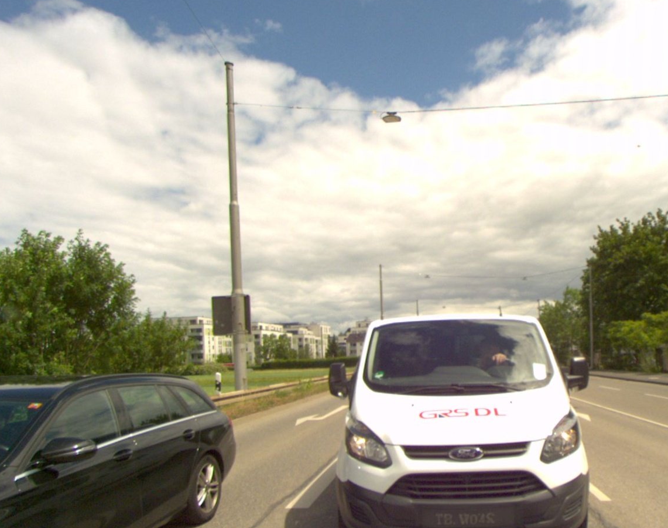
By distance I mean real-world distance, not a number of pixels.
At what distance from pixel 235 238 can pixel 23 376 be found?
9384 millimetres

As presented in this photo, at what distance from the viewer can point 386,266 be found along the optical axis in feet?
168

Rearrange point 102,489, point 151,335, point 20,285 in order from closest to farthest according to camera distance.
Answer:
point 102,489
point 20,285
point 151,335

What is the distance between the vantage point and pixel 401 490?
3.19 metres

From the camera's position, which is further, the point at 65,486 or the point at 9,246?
the point at 9,246

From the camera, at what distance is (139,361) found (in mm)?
11808

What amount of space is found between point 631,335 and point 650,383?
13.7 metres

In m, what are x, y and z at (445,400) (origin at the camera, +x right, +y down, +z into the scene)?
(0.87, 1.04, 3.92)

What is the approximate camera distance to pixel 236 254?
17.5 meters

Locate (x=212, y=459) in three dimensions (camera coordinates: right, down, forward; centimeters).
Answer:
(-117, 195, 538)

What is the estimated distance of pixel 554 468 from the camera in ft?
10.7

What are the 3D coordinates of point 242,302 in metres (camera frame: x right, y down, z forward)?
(-2.61, 1.28, 17.32)

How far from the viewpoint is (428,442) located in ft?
11.3

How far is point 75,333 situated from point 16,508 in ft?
23.2

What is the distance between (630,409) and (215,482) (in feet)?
43.2

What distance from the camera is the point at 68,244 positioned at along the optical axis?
944 cm

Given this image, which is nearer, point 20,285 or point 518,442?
point 518,442

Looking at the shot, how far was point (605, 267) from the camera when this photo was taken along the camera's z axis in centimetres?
4896

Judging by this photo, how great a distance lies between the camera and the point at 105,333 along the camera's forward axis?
10.1 meters

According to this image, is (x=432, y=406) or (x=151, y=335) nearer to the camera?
(x=432, y=406)

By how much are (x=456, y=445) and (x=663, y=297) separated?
47.9 meters

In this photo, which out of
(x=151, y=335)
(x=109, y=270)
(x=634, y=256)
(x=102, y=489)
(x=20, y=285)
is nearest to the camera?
(x=102, y=489)

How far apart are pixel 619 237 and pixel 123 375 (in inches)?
1798
